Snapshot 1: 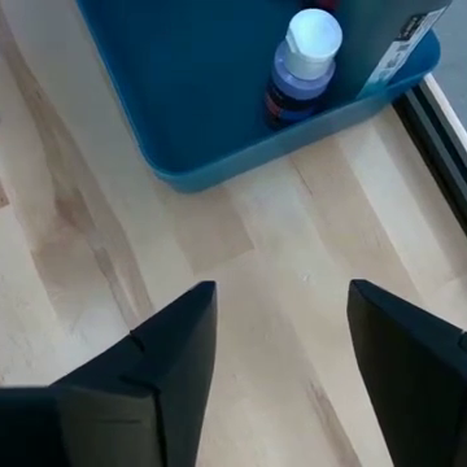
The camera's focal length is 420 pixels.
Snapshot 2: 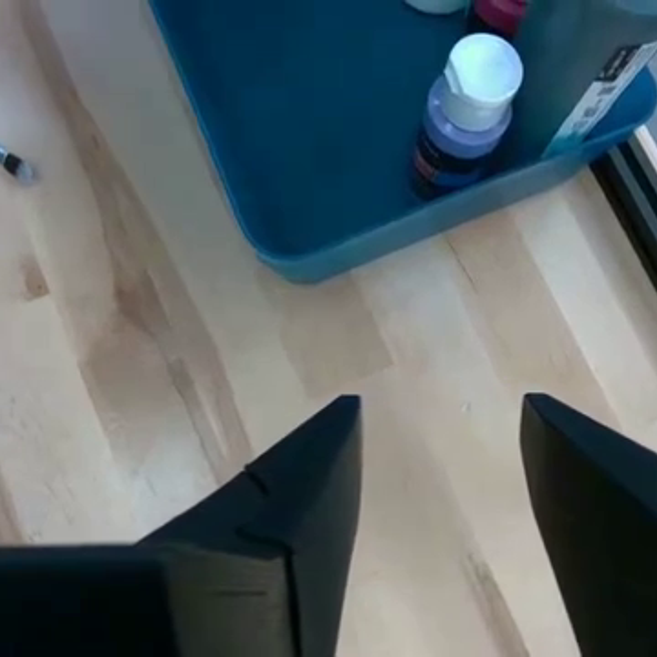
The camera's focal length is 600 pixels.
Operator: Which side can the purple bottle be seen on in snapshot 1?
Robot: Right
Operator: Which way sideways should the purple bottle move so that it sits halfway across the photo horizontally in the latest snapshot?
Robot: Left
